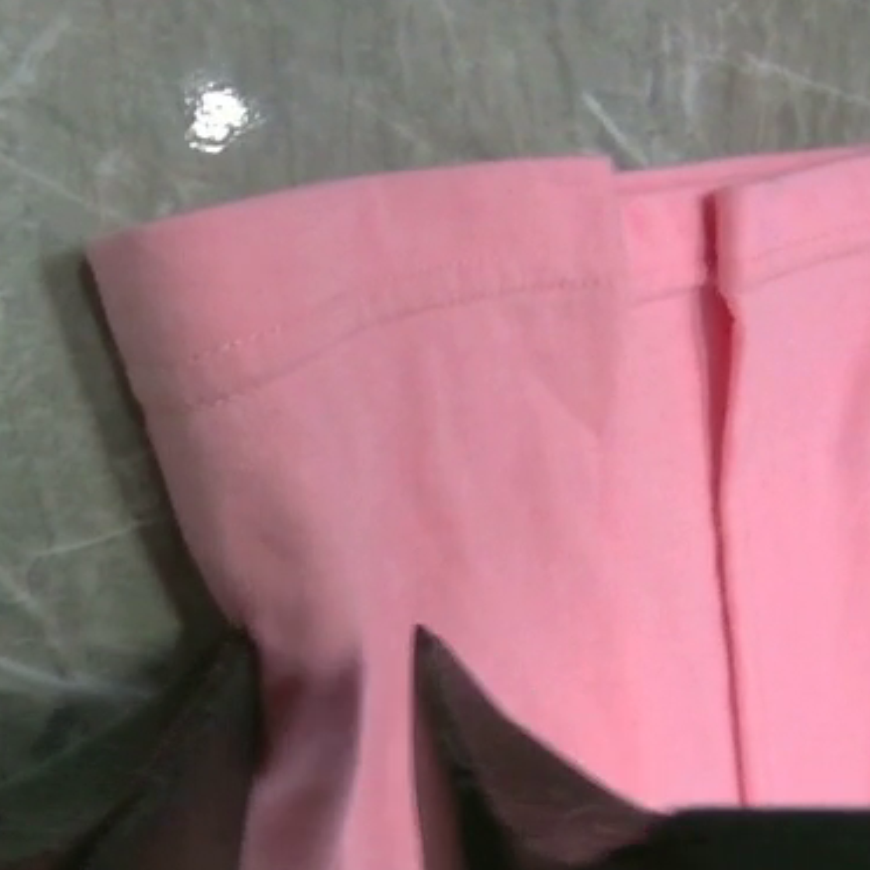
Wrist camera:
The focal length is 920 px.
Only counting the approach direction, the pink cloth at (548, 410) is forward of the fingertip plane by 0.054 metres.
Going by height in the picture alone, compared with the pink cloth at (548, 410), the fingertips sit lower.
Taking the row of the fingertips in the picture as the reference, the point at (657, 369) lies above it.
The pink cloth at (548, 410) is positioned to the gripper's right.
